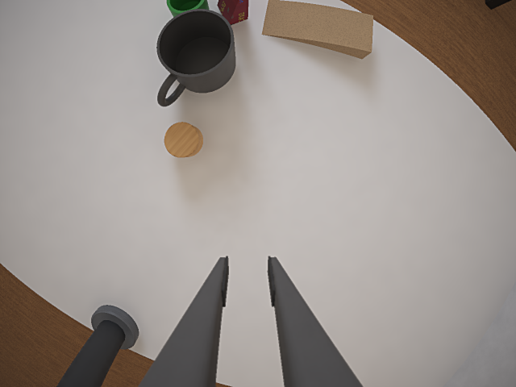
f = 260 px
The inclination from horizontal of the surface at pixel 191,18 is 90 deg.
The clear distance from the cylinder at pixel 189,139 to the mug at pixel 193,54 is 0.024 m.
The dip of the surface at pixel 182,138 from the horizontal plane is 0 deg.
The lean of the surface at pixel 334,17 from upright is 78 deg.
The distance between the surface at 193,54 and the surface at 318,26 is 0.174 m.
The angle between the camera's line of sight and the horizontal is 80 deg.
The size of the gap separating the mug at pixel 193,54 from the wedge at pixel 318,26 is 0.046 m.
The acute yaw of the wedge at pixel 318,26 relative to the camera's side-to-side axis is 9 deg.
